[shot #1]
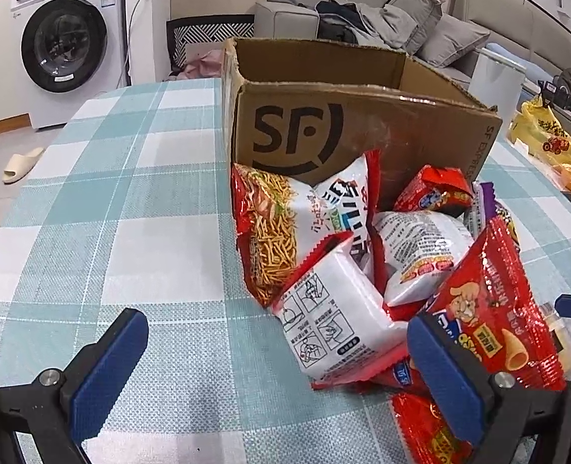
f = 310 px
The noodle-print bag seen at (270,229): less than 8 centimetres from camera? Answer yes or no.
No.
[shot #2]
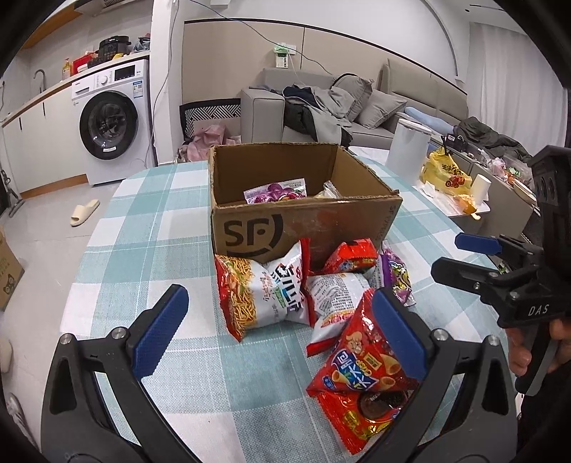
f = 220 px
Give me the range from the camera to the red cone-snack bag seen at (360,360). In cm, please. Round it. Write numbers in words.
Thirteen centimetres.
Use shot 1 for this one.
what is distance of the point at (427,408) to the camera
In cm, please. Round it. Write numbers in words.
Twelve centimetres.
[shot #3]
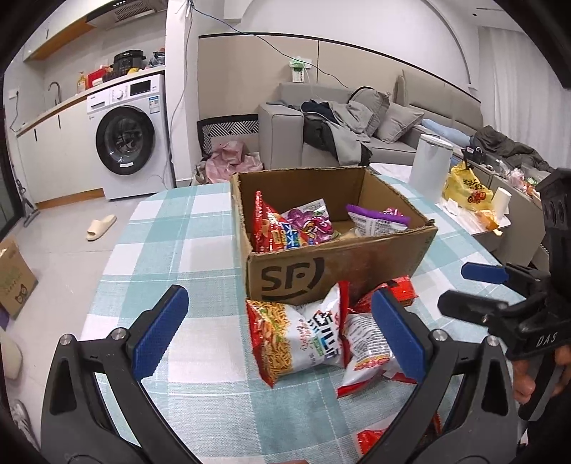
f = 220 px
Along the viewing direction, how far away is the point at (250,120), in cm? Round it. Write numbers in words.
One hundred ninety-one centimetres.
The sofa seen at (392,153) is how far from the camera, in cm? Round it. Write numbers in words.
One hundred forty-seven centimetres.
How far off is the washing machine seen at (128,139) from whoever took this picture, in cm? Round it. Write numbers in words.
One hundred twenty-five centimetres.
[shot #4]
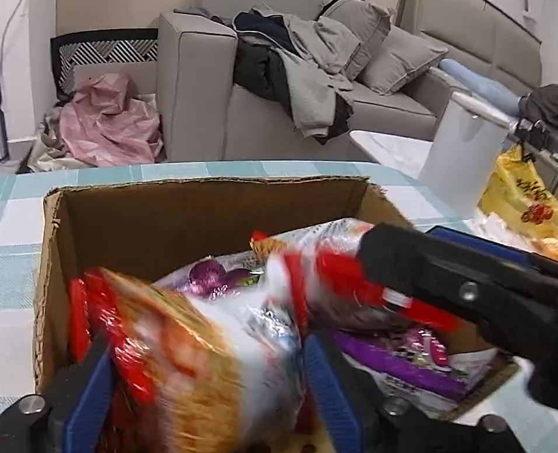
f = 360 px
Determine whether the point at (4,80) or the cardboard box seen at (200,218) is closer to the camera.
The cardboard box seen at (200,218).
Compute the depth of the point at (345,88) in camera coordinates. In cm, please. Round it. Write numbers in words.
One hundred forty-three centimetres.
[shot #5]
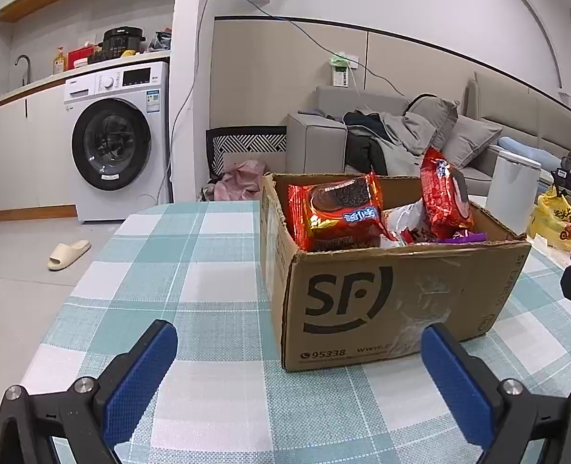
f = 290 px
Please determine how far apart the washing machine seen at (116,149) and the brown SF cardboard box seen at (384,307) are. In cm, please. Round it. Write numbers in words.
One hundred seventy centimetres.
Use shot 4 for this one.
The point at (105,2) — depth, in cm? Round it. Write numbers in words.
One hundred forty-five centimetres.
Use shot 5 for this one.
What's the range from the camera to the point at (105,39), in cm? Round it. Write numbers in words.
One hundred thirty-eight centimetres.
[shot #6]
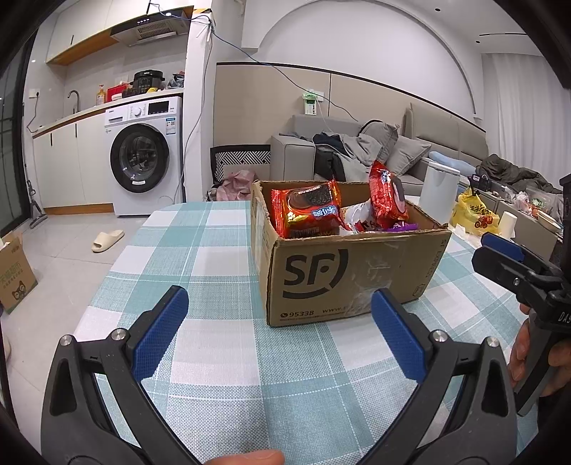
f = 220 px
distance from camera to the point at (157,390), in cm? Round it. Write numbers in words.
Eleven centimetres.
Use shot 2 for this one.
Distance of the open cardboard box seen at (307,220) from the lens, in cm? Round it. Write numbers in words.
Twenty-one centimetres.
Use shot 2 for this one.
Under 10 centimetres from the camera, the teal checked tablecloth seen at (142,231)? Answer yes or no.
No.
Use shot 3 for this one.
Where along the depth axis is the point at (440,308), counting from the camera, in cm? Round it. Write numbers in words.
Eleven centimetres.
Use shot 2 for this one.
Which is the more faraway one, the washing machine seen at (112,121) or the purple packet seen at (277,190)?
The washing machine.
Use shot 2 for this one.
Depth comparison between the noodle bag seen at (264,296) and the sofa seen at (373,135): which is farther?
The sofa.
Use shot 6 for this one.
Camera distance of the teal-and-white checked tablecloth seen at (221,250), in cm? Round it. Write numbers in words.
Thirty-four centimetres.
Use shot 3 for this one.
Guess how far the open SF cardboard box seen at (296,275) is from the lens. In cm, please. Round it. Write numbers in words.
Nineteen centimetres.
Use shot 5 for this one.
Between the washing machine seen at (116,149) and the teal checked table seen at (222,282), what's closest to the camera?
The teal checked table.
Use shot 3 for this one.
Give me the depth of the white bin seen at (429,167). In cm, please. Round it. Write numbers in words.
Sixty-five centimetres.
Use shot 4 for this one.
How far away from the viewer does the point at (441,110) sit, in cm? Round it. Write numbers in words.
One hundred sixty-nine centimetres.
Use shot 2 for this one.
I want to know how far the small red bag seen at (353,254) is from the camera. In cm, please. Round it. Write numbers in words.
Twenty-one centimetres.
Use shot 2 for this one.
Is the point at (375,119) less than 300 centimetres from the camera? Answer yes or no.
Yes.
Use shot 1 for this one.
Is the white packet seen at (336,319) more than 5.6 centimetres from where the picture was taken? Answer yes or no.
Yes.
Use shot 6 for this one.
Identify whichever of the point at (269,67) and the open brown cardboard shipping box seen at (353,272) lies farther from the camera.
The point at (269,67).
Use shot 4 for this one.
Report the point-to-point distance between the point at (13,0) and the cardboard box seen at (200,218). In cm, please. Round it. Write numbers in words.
One hundred thirty-six centimetres.
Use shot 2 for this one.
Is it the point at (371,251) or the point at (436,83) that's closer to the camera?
The point at (371,251).
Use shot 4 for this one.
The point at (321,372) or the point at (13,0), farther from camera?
The point at (13,0).
